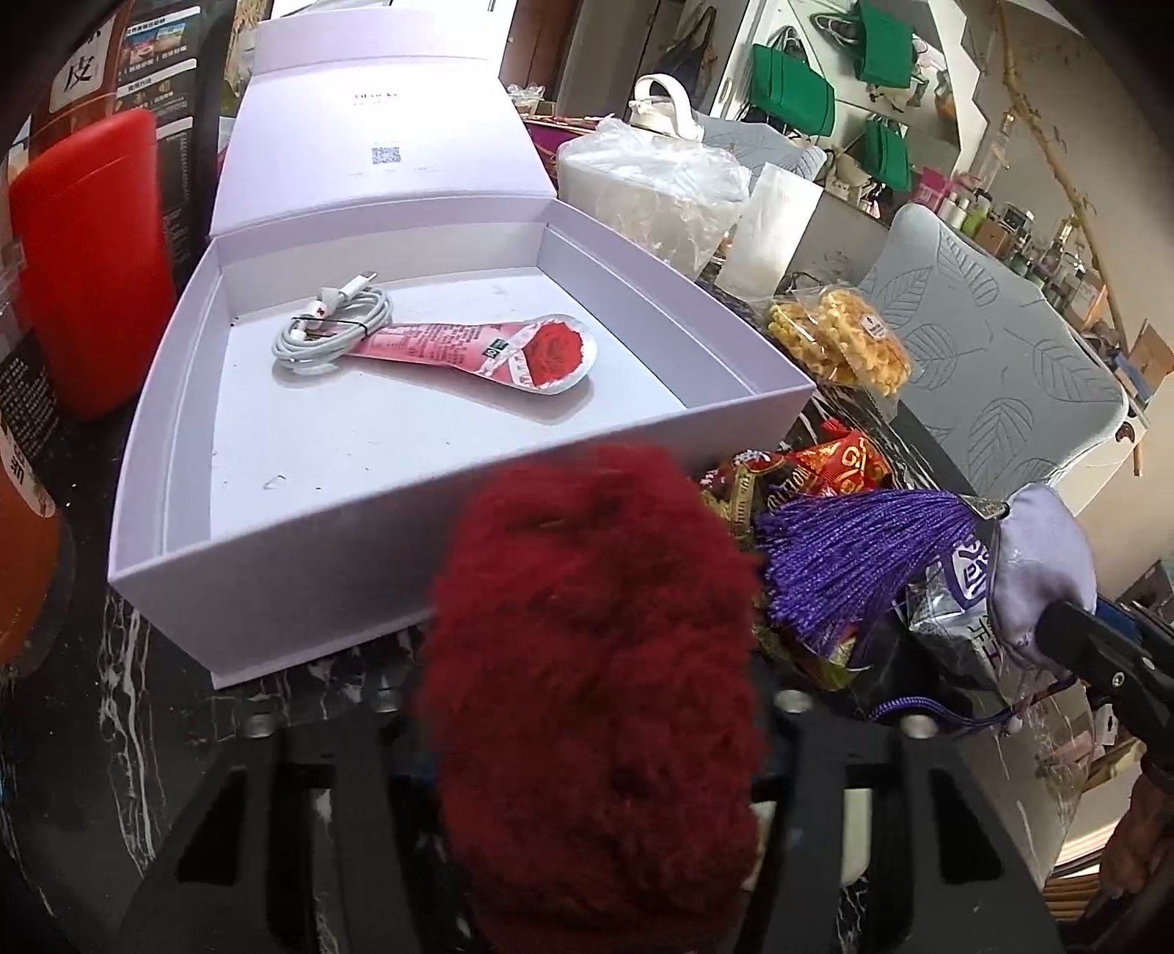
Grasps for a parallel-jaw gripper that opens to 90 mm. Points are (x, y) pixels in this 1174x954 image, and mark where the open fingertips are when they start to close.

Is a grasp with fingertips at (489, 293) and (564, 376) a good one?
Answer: No

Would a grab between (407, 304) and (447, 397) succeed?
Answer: Yes

